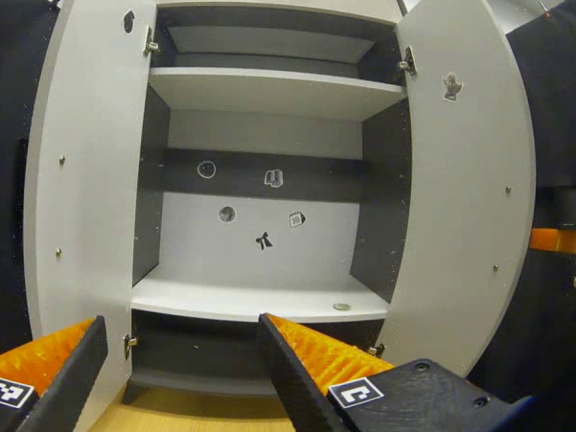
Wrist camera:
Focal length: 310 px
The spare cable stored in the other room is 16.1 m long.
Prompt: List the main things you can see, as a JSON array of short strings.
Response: ["open cabinet with two doors", "shelves", "stickers", "door hinges", "small flat object on a shelf", "orange and black gripper fingers"]

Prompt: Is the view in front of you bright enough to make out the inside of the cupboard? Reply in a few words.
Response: Yes, bright enough, slightly soft

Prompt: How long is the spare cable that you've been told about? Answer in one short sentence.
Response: The spare cable is 16.1 m long.

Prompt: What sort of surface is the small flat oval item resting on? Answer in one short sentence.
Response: It is resting on a white shelf.

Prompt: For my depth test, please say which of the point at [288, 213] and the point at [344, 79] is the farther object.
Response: The point at [288, 213]

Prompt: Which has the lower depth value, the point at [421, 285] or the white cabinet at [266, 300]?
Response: The point at [421, 285]

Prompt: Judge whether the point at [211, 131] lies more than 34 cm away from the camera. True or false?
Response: True

